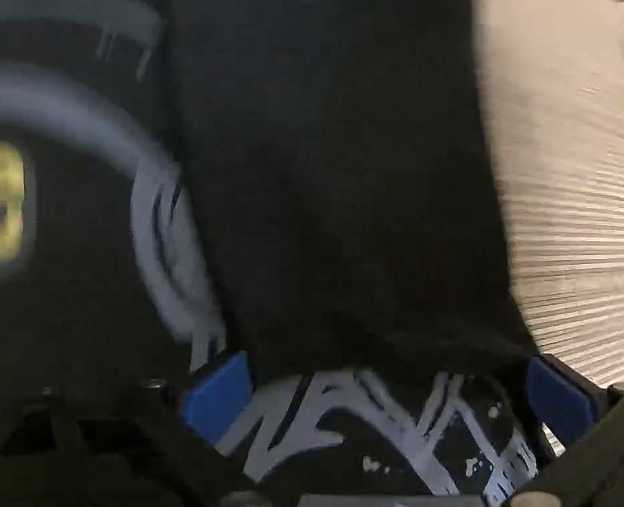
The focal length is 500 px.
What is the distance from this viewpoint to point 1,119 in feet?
0.568

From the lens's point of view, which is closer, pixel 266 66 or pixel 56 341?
pixel 56 341

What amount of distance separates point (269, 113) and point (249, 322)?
97 millimetres

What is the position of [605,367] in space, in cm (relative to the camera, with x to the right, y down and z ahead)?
(21.0, 8.6, 31.3)

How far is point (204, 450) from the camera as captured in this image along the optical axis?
0.258 feet

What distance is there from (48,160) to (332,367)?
145 mm

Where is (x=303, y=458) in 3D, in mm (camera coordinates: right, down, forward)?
(-5, 82, 190)

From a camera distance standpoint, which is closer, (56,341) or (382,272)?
(56,341)

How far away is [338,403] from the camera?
204mm

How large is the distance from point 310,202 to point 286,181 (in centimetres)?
1.4

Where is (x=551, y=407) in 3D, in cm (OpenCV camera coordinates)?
(6.0, 4.0, 11.3)

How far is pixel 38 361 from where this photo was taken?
0.536 ft

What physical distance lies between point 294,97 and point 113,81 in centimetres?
8.8

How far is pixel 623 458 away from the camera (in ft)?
0.214

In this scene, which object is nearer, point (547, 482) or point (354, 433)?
point (547, 482)

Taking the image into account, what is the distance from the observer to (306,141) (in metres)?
0.233

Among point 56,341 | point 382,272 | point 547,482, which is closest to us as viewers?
point 547,482

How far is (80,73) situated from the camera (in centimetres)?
19.5

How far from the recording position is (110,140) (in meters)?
0.194

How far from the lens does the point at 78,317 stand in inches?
6.86

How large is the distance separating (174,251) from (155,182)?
30 mm

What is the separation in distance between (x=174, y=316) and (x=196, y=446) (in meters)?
0.116

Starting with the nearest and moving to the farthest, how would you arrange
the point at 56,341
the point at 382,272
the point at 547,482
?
the point at 547,482 < the point at 56,341 < the point at 382,272
